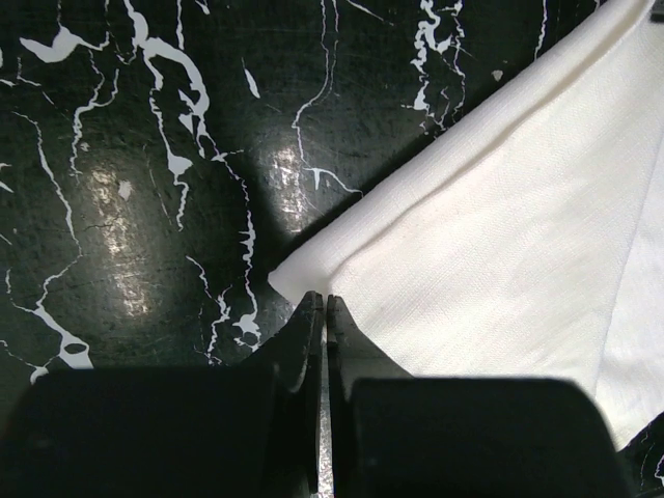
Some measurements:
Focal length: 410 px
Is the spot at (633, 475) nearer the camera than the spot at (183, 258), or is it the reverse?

the spot at (183, 258)

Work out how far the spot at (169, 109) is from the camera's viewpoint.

140mm

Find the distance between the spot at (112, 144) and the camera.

139mm

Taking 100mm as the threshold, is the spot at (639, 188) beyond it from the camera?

yes

